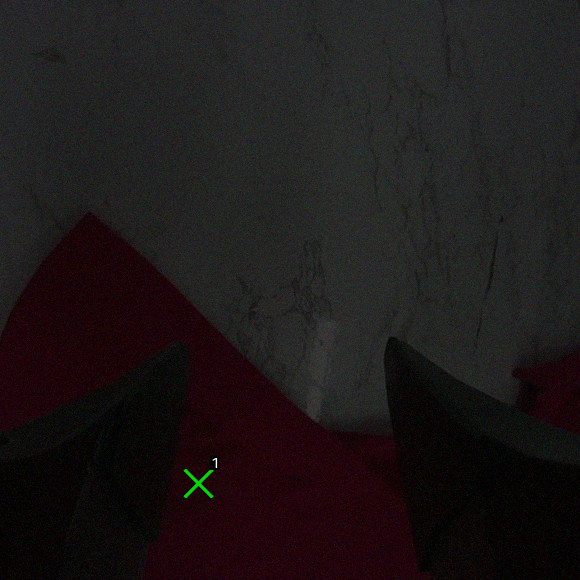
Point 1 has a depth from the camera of 0.246 meters.
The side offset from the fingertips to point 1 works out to 0.046 meters left.
